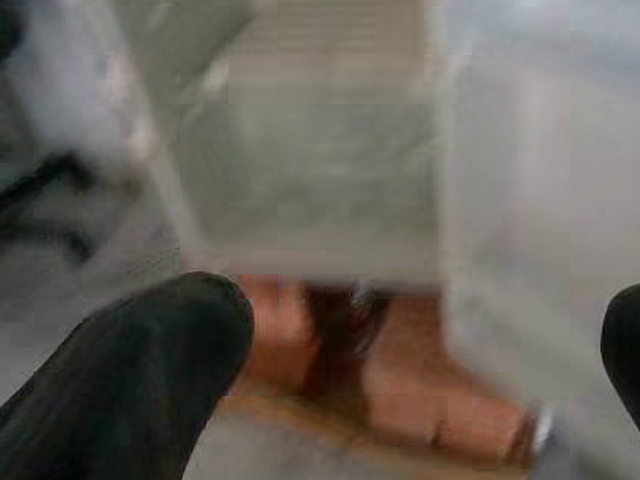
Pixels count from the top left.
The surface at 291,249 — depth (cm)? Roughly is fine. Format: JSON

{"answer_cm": 87}

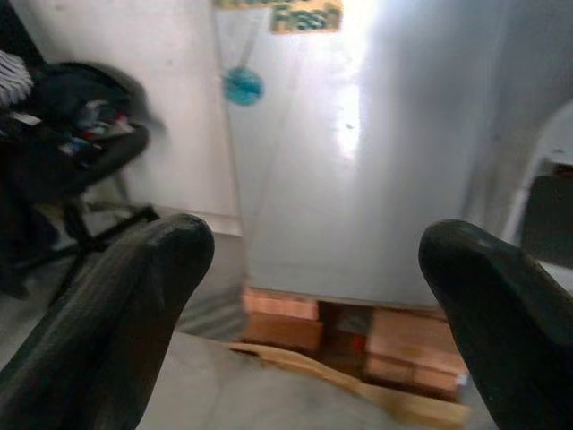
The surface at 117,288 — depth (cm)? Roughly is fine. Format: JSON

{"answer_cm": 6}

